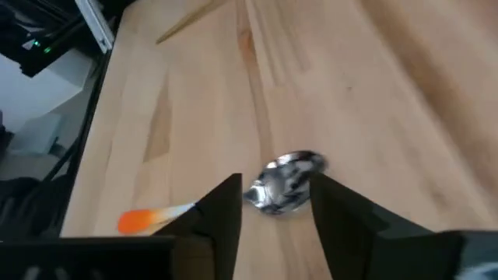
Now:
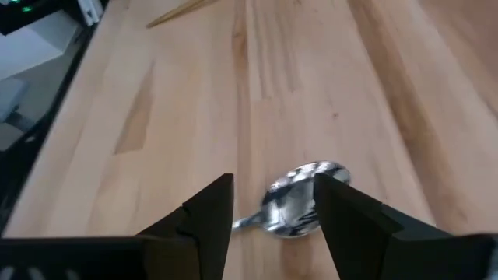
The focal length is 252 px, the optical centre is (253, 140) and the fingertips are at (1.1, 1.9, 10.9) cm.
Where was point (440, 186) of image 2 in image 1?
[468, 133]
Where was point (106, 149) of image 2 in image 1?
[136, 159]
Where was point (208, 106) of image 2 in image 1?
[224, 103]
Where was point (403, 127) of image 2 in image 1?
[422, 84]
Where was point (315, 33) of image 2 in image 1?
[317, 15]
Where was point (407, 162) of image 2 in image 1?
[431, 116]
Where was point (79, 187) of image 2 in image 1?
[116, 196]
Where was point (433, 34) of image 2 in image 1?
out of view
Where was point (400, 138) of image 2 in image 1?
[420, 96]
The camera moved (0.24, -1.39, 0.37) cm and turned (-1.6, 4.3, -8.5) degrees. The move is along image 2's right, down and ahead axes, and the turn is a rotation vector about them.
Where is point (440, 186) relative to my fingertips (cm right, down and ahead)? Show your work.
Same point in image 1: (468, 133)
Lens distortion: small
Without the rotation = (468, 133) rotated by (1.6, -4.3, 8.5) degrees = (436, 155)
Disparity in y = 155 − 186 = -31 px
Pixels from centre = 155 − 140 = 15 px
Depth = (focal length × move down − pixels from centre × move ahead) ÷ disparity = (252 × (-1.39) − 15 × 0.37) ÷ (-31) = (-350.28 − 5.55) ÷ (-31) = -355.83 ÷ (-31) = 11.5 cm
Right of the camera = (x − centre x) × depth ÷ focal length = (440 − 253) × 11.5 ÷ 252 = 8.5 cm
Down from the camera = (y − centre y) × depth ÷ focal length = (186 − 140) × 11.5 ÷ 252 = 2.1 cm
From the fingertips = (right, down, depth) − fingertips = (8.5, 2.1, 11.5) − (1.1, 1.9, 10.9) = (7.4, 0.2, 0.6) cm
Would the fingertips close on that exact spot? no
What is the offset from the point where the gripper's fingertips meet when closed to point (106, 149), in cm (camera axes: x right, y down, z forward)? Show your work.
Same point in image 1: (136, 159)
Lens distortion: small
Without the rotation = (136, 159) rotated by (1.6, -4.3, 8.5) degrees = (111, 133)
Disparity in y = 133 − 149 = -16 px
Pixels from centre = 133 − 140 = -7 px
Depth = (focal length × move down − pixels from centre × move ahead) ÷ disparity = (252 × (-1.39) − (-7) × 0.37) ÷ (-16) = (-350.28 − (-2.59)) ÷ (-16) = -347.69 ÷ (-16) = 21.7 cm
Right of the camera = (x − centre x) × depth ÷ focal length = (106 − 253) × 21.7 ÷ 252 = -12.7 cm
Down from the camera = (y − centre y) × depth ÷ focal length = (149 − 140) × 21.7 ÷ 252 = 0.8 cm
From the fingertips = (right, down, depth) − fingertips = (-12.7, 0.8, 21.7) − (1.1, 1.9, 10.9) = (-13.8, -1.1, 10.8) cm
Would the fingertips close on that exact spot? no
